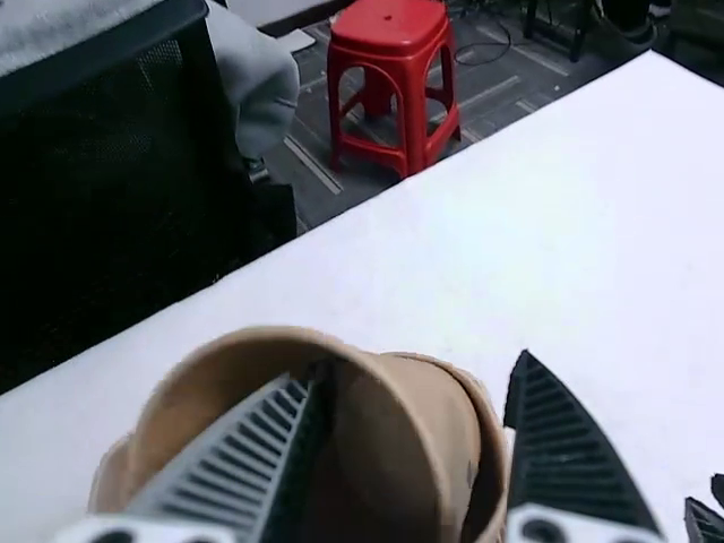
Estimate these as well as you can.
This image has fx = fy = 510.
<question>Estimate the distance between the camera and the red stool at x=397, y=67.</question>
<answer>The distance from the camera to the red stool at x=397, y=67 is 108.5cm.</answer>
<question>Who's farther from the camera here, the surface at x=690, y=268 or the surface at x=367, y=118?</question>
<answer>Of the two, the surface at x=690, y=268 and the surface at x=367, y=118, the farther is the surface at x=367, y=118.</answer>
<question>What's the camera depth reading for the surface at x=484, y=359?</question>
<answer>The distance from the camera to the surface at x=484, y=359 is 33.5cm.</answer>
<question>Give me the range from the camera to the surface at x=536, y=251.</question>
<answer>The distance from the camera to the surface at x=536, y=251 is 37.3cm.</answer>
